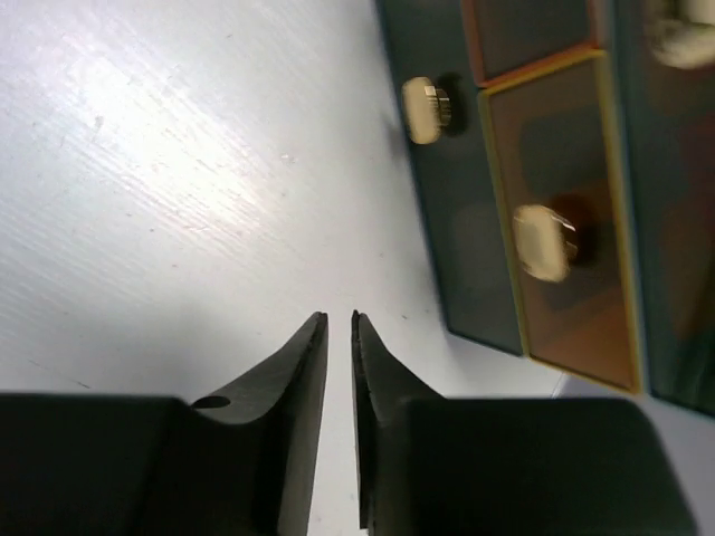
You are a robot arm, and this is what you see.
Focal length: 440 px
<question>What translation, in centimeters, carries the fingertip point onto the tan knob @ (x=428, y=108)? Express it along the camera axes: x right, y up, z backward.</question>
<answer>4.9, 11.7, -11.6</answer>
